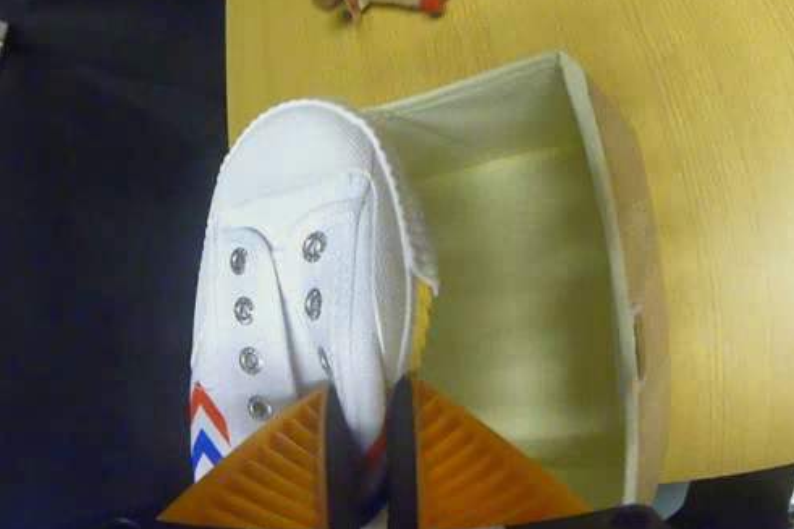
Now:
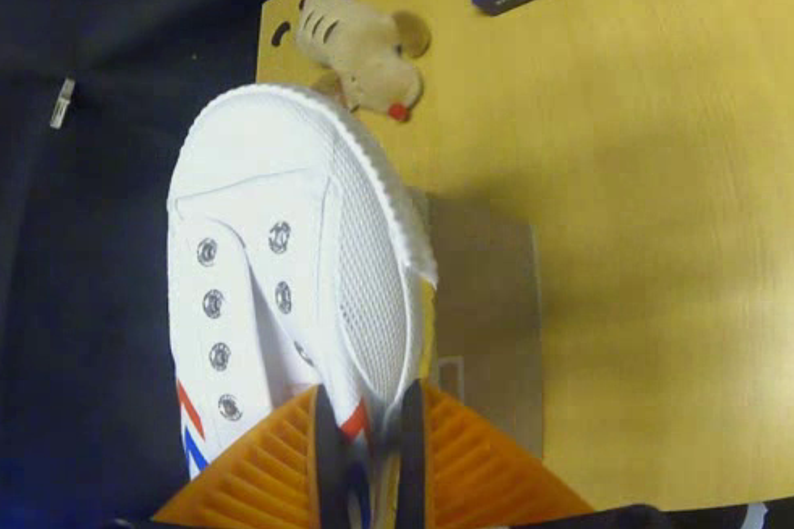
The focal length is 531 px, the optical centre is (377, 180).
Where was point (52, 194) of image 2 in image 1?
out of view
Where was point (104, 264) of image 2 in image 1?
[53, 232]
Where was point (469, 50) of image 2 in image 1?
out of view
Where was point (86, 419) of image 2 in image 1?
[54, 418]
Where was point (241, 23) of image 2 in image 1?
out of view
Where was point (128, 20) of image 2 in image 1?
out of view
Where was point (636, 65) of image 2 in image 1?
out of view
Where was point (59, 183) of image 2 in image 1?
out of view
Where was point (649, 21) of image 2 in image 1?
out of view
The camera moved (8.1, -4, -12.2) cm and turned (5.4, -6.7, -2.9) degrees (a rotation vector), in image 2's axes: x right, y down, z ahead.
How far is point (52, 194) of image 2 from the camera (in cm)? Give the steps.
In image 1: out of view, so can't triangulate
Depth by eye ≈ 88.7 cm
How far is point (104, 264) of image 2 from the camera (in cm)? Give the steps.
In image 1: (53, 232)
Lens distortion: too large to triangulate
Depth by eye ≈ 90.9 cm
